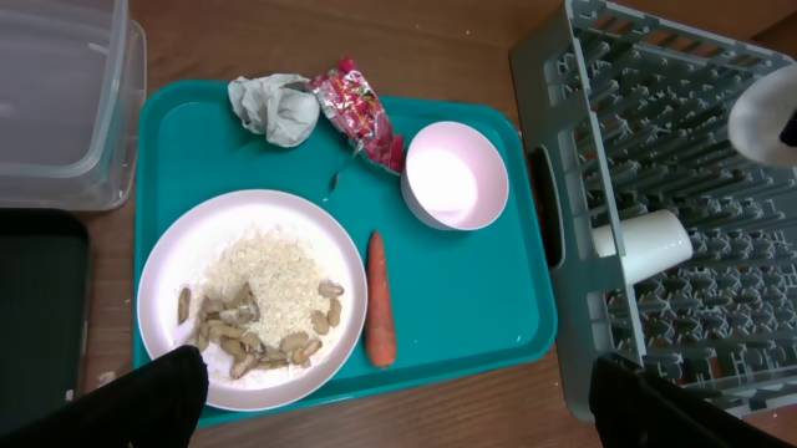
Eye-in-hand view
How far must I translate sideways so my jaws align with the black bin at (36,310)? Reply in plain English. The off-center distance of the black bin at (36,310) from the gripper centerline is 27 cm left.
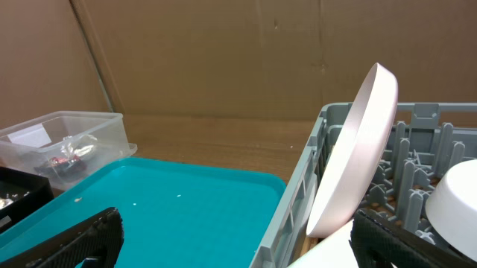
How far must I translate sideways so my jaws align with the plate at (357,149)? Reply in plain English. The off-center distance of the plate at (357,149) from the gripper centerline is 8 cm right.
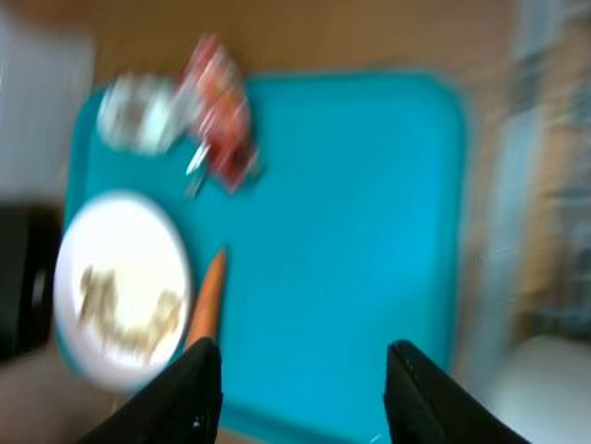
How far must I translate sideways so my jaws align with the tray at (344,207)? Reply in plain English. The off-center distance of the tray at (344,207) from the gripper centerline is 3 cm right.
